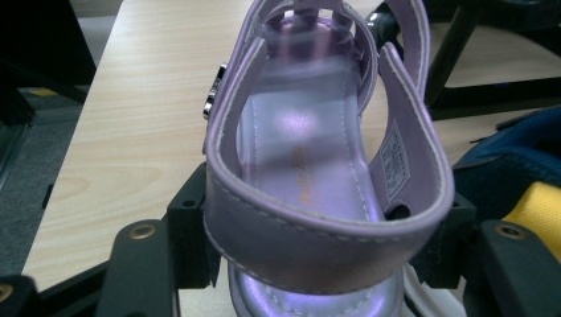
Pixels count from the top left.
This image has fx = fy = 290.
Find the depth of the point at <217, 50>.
32.1 cm
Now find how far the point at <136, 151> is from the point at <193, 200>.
17.1 cm
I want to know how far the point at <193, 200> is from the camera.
7.6 cm
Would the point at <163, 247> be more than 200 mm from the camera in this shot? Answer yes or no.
No
